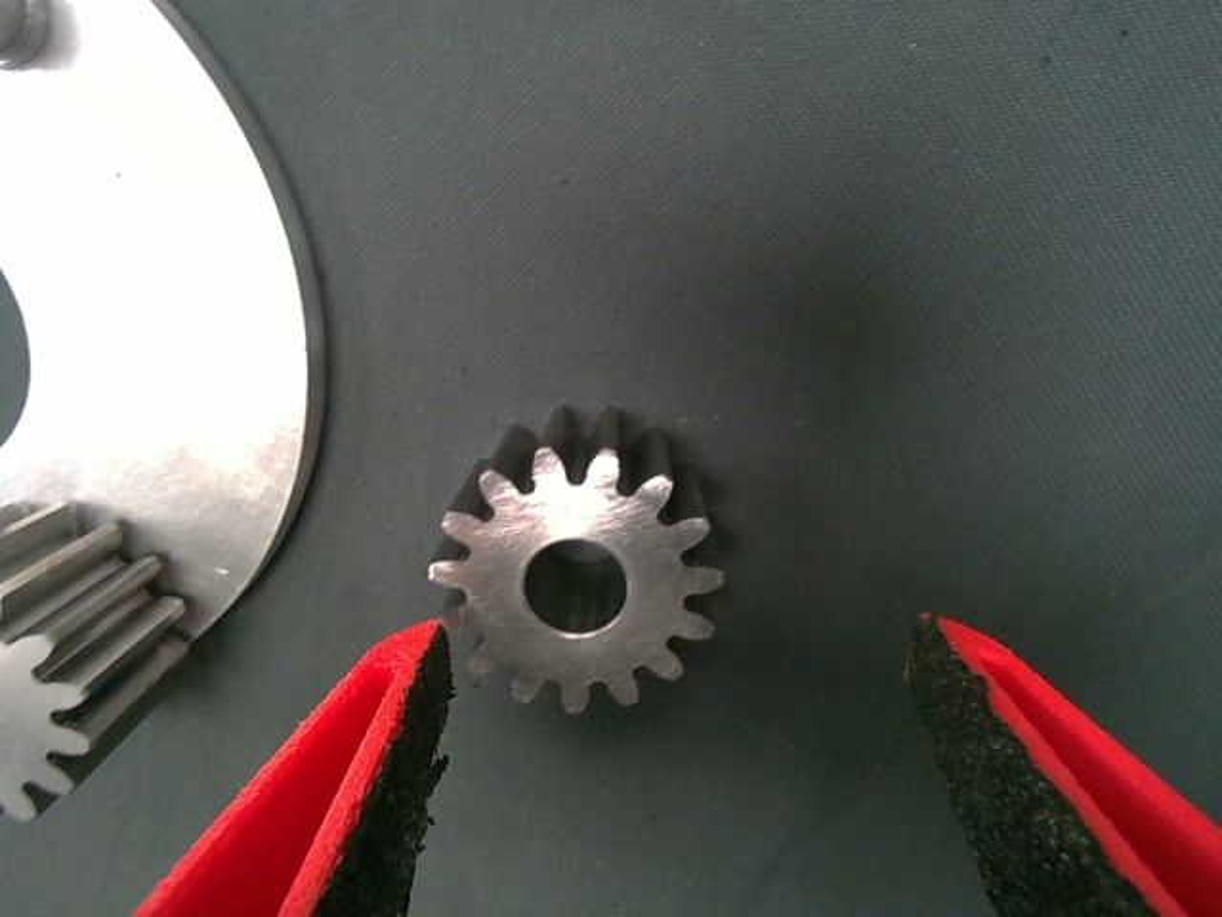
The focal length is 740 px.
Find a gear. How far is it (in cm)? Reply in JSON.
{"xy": [569, 574], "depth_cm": 11.9}
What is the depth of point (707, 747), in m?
0.14
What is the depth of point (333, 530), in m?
0.13
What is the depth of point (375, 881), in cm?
6.8
